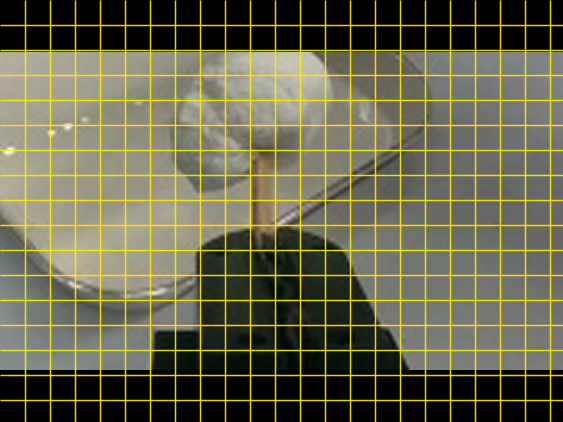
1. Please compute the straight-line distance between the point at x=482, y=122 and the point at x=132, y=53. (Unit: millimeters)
134 mm.
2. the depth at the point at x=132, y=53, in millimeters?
269 mm.
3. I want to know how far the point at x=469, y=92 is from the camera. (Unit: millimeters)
289 mm.
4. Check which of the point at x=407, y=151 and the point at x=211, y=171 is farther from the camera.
The point at x=407, y=151.
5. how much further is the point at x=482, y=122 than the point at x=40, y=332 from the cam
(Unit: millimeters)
91 mm.
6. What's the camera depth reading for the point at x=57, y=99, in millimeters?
247 mm.
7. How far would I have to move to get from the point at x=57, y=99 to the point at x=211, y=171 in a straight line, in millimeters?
167 mm.
